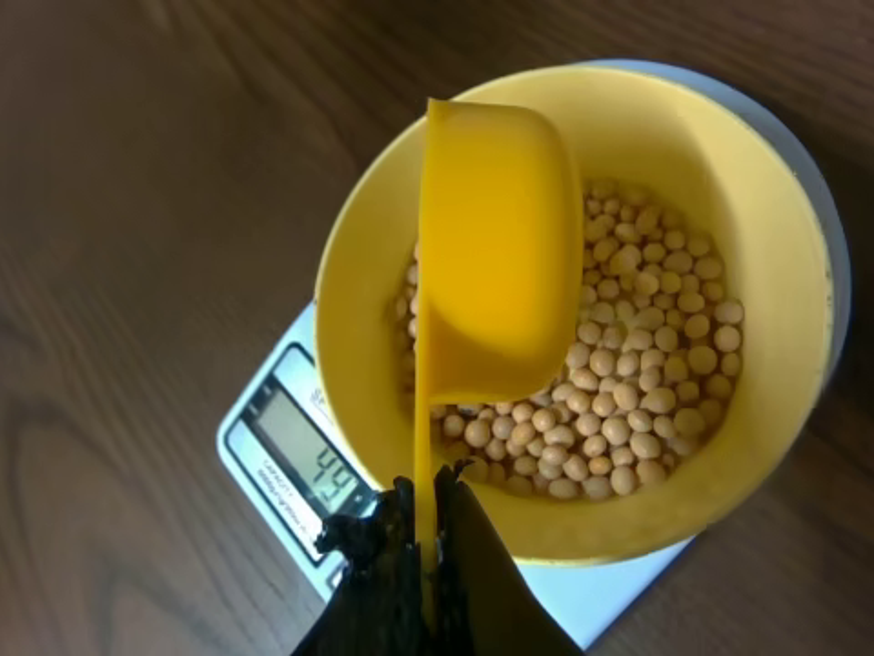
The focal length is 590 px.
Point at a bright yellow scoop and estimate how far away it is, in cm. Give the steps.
Pixel: (497, 246)
Edges: (418, 321), (575, 327)
Span in the image = √((575 − 418)² + (327 − 321)²) = 157 px
Real span ≈ 2.9 cm
Distance = focal length × real span / span in the image = 590 × 2.9 / 157 = 10.9 cm
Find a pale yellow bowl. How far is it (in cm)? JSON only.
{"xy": [780, 274], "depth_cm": 13.2}
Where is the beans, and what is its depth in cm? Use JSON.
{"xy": [634, 385], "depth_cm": 16.0}
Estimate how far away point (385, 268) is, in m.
0.177
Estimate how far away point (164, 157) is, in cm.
32.3
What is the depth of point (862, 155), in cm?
19.4
